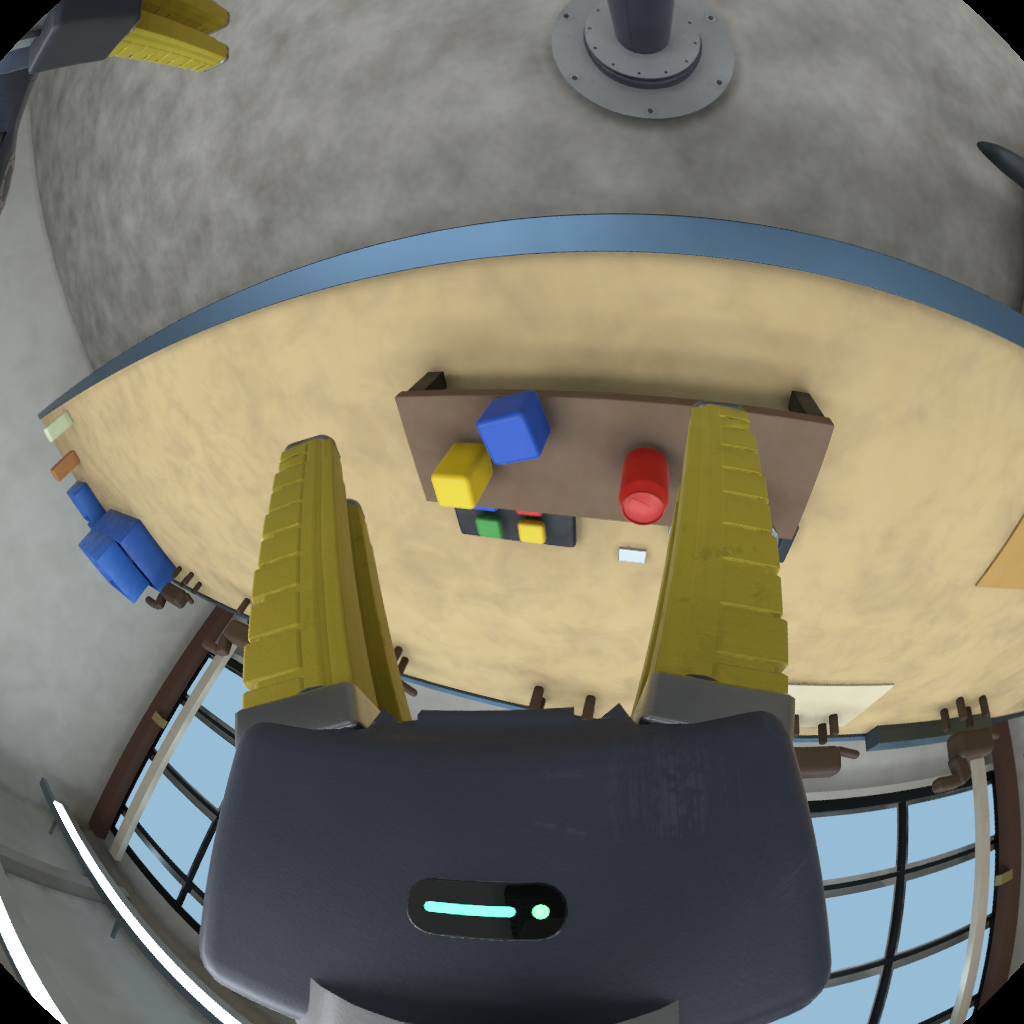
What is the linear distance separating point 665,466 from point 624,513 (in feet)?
0.27

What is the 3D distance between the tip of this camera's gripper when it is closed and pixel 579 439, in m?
0.40

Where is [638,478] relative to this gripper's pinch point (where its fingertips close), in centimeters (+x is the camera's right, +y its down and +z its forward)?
(14.3, -2.1, 30.4)

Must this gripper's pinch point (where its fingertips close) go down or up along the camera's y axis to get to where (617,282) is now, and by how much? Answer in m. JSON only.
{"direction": "up", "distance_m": 0.276}

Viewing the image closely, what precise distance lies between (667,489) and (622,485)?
5.4 cm

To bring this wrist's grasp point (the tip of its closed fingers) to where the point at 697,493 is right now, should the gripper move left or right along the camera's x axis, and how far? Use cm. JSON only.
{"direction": "right", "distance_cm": 4.4}

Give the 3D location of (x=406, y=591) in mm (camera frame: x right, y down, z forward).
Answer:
(-300, 226, 1129)

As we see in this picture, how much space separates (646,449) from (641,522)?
0.305 ft

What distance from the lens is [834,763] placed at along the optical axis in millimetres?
866

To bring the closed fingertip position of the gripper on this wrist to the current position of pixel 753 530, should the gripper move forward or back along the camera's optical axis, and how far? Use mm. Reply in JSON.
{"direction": "back", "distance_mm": 67}

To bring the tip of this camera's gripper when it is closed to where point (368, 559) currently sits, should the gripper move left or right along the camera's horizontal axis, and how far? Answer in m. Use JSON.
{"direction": "left", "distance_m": 0.048}

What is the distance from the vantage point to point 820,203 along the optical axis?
758 mm

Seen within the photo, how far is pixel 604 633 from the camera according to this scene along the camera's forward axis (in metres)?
0.99

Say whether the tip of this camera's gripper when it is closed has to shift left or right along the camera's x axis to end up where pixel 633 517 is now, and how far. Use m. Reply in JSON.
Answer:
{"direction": "right", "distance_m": 0.142}

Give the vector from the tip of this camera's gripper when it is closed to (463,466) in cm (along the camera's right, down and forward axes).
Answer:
(-6.4, -4.2, 38.7)

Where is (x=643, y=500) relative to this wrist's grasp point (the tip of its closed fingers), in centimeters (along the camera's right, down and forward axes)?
(14.8, 0.4, 30.2)

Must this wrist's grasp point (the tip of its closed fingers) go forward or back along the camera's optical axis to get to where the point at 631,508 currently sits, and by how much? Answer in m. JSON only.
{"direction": "forward", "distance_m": 0.313}

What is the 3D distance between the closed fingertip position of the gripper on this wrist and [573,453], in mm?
413

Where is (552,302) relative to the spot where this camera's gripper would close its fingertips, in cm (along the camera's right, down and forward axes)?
(5.4, -26.4, 35.7)

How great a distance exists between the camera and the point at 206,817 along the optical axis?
2.31 metres
